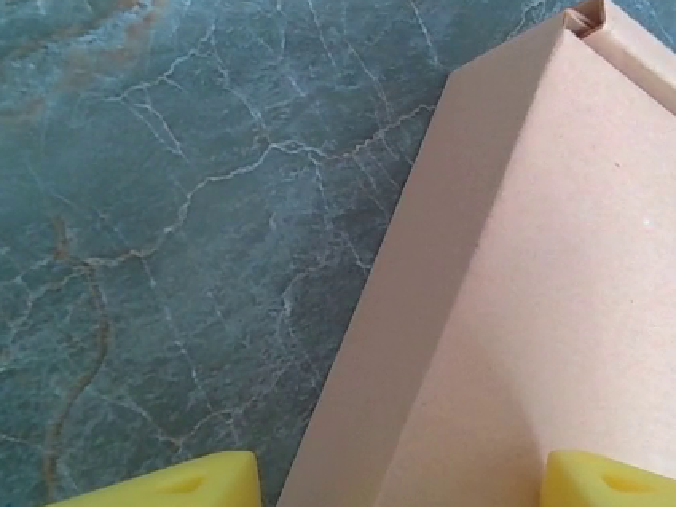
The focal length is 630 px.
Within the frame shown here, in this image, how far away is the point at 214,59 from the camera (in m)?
0.11

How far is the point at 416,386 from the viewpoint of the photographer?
0.282 feet

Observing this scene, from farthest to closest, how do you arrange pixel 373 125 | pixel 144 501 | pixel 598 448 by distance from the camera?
1. pixel 373 125
2. pixel 598 448
3. pixel 144 501

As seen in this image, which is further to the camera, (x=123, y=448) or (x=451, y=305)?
(x=123, y=448)

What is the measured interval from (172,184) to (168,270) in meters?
0.01

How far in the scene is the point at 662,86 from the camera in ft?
0.32

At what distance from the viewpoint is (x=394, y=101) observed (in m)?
0.13

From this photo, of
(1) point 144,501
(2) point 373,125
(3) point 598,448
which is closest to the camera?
(1) point 144,501

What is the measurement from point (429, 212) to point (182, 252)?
0.143 ft

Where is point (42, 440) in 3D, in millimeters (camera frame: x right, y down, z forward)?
(-47, 30, 104)

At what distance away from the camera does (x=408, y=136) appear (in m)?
0.13

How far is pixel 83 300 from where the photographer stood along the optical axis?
10.6cm

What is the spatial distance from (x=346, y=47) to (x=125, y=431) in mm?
81

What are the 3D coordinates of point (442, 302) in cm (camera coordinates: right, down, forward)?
(1.5, 0.7, 9.0)

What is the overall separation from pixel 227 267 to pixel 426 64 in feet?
0.19

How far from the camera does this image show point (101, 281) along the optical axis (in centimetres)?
10.7

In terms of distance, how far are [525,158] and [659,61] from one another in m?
0.03

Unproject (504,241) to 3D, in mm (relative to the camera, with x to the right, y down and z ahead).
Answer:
(24, -2, 89)

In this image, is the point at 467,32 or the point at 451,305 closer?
the point at 451,305

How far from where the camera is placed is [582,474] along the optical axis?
78 millimetres

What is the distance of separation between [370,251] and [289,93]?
0.03 meters

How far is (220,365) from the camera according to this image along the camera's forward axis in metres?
0.11

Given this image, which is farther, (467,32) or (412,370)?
(467,32)
